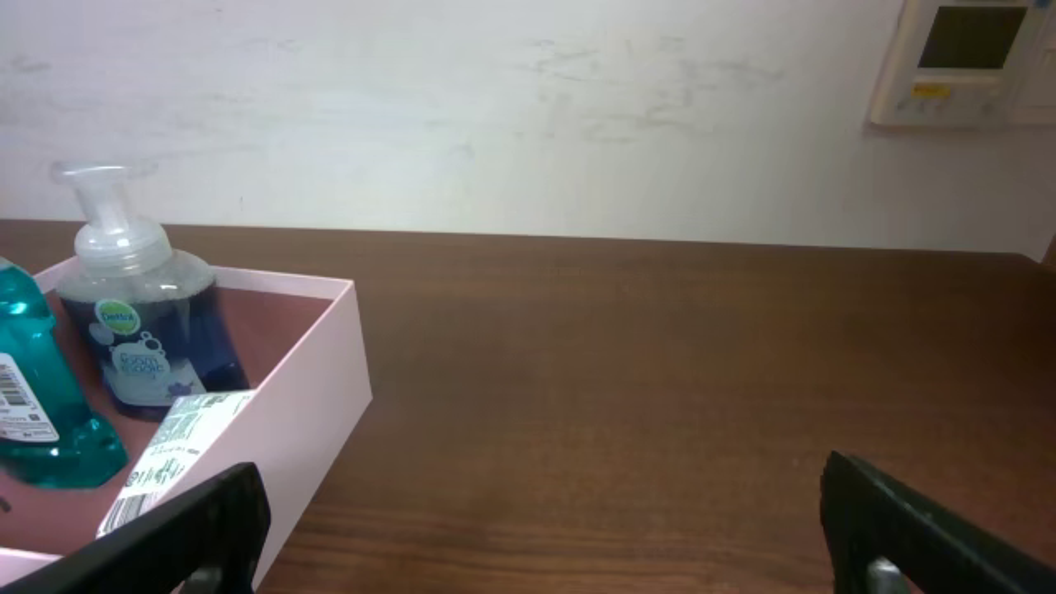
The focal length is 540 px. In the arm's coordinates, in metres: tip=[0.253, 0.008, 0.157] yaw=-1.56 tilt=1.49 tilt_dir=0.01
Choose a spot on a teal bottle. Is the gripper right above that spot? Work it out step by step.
Teal bottle: pixel (32, 388)
Spot straight below the gripper: below the image
Offset right in the image: about -0.241 m
Offset up in the image: about 0.137 m
Image right, in the arm's axes = (cos(yaw), sin(yaw)) = (cos(-1.56), sin(-1.56)) = (0.011, -1.000)
Image up, in the arm's axes = (-sin(yaw), cos(yaw)) = (1.000, 0.011)
Move = offset right * image right + offset up * image up = -0.241 * (0.011, -1.000) + 0.137 * (1.000, 0.011) = (0.134, 0.243) m
Goal = tip + move = (0.253, 0.008) + (0.134, 0.243) = (0.387, 0.251) m
Distance to move = sqrt(0.134^2 + 0.243^2) = 0.277 m
Lined up (within 0.02 m)? 0.277 >= 0.02, so no
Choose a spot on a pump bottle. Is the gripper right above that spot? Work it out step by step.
Pump bottle: pixel (141, 314)
Spot straight below the gripper: below the image
Offset right in the image: about -0.218 m
Offset up in the image: about 0.191 m
Image right, in the arm's axes = (cos(yaw), sin(yaw)) = (cos(-1.56), sin(-1.56)) = (0.011, -1.000)
Image up, in the arm's axes = (-sin(yaw), cos(yaw)) = (1.000, 0.011)
Move = offset right * image right + offset up * image up = -0.218 * (0.011, -1.000) + 0.191 * (1.000, 0.011) = (0.189, 0.220) m
Goal = tip + move = (0.253, 0.008) + (0.189, 0.220) = (0.442, 0.228) m
Distance to move = sqrt(0.189^2 + 0.220^2) = 0.290 m
Lined up (within 0.02 m)? 0.290 >= 0.02, so no
